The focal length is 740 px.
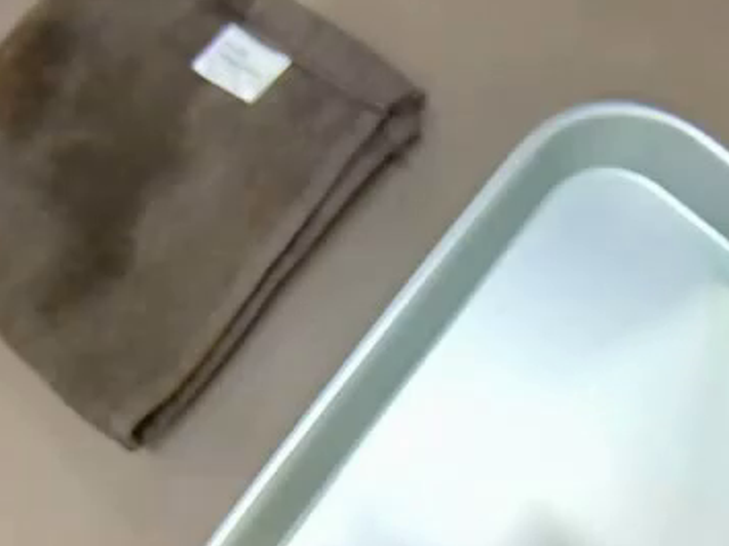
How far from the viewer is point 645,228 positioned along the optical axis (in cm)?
26.4

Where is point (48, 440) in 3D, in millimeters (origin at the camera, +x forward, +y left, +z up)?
(248, 114, -56)

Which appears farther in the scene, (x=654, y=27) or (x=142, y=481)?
(x=654, y=27)

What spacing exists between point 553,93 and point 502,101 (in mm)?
21

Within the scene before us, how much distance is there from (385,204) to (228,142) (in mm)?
61

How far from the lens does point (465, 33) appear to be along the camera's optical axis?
0.290 metres

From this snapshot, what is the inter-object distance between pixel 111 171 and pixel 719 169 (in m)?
0.220

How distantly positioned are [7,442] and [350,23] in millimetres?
204

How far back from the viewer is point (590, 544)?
233 mm

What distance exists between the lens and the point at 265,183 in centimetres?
26.2

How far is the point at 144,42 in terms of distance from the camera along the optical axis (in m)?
0.280

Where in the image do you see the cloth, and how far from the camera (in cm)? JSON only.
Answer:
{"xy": [144, 196], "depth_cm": 26.2}

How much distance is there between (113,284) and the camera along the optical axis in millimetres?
253

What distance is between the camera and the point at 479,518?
236 millimetres

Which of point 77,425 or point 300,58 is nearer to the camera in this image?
point 77,425

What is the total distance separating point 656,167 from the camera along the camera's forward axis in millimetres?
263

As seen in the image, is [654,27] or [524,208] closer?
[524,208]

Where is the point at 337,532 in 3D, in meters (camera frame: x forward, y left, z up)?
(0.234, 0.010, -0.084)
